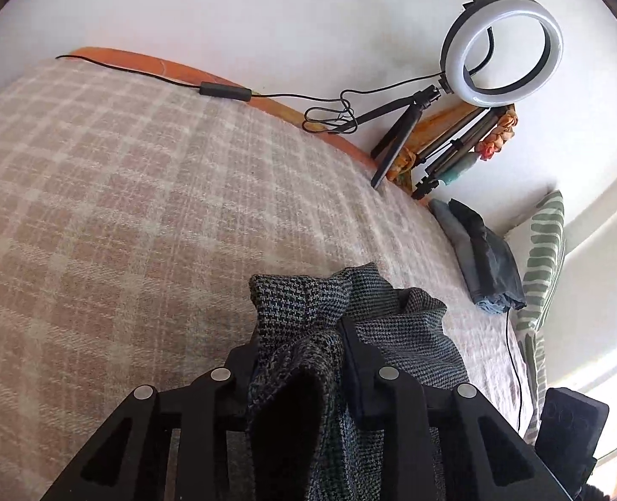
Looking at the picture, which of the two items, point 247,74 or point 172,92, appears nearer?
point 172,92

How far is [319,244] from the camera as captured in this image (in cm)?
22.8

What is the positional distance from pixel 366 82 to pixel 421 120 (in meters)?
0.146

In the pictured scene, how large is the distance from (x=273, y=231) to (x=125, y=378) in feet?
0.488

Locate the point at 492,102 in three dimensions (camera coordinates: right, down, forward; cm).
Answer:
(33.6, -27.3, 33.0)

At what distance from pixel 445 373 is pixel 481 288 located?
1.289 feet

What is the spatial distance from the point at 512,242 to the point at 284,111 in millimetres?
847

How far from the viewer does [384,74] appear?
14.47 inches

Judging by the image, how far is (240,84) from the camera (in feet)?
1.176

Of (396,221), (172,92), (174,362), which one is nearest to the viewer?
(174,362)

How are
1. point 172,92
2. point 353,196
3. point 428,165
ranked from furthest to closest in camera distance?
1. point 428,165
2. point 353,196
3. point 172,92

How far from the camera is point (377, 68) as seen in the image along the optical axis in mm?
359

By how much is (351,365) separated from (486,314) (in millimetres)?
534

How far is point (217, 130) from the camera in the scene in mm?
237

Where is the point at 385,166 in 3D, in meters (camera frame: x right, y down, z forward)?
(0.123, -0.134, 0.389)

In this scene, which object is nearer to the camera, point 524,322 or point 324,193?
point 324,193

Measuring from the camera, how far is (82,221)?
0.367 ft

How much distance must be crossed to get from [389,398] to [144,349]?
0.364 ft

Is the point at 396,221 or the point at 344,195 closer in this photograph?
the point at 344,195

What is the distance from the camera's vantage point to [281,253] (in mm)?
195

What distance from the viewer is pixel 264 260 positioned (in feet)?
0.596

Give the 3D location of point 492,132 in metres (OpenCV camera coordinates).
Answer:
(0.350, -0.227, 0.368)

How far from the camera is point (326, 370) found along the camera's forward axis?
0.084 meters
